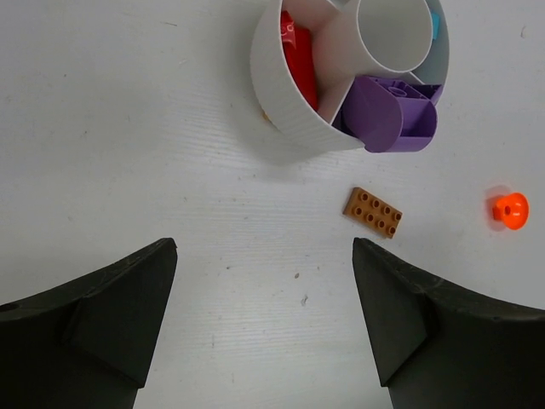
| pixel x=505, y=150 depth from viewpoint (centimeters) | 43 |
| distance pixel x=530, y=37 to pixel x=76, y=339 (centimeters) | 58 |
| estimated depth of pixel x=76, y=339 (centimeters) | 8 |
